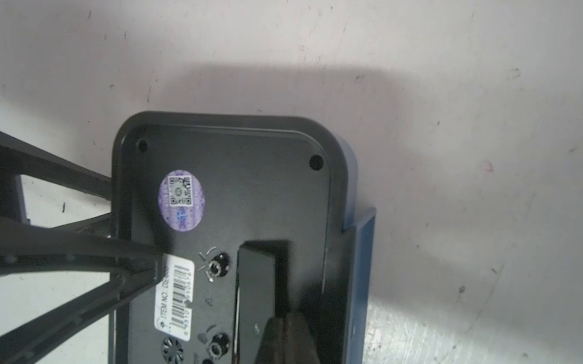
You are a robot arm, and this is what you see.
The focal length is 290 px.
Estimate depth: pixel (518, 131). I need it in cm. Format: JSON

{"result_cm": 11.6}

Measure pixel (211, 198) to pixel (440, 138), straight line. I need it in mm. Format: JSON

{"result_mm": 93}

